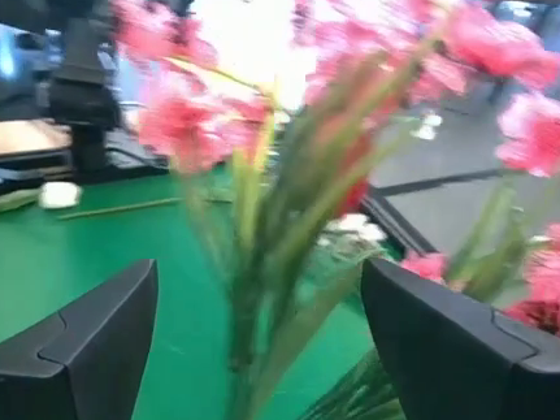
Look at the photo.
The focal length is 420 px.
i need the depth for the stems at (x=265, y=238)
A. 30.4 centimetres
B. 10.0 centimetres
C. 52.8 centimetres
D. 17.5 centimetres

D

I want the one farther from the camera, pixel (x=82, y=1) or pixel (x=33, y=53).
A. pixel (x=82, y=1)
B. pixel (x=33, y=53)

B

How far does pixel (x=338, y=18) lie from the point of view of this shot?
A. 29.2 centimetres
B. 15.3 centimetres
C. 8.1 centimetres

B

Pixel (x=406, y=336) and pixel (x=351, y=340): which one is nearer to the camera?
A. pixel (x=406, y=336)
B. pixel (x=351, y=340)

A

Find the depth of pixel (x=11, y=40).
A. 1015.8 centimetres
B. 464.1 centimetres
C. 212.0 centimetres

C

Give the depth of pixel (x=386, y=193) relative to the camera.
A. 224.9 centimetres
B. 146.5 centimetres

A

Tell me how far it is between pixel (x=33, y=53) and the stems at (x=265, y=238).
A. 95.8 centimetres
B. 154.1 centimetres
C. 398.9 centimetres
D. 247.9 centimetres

D

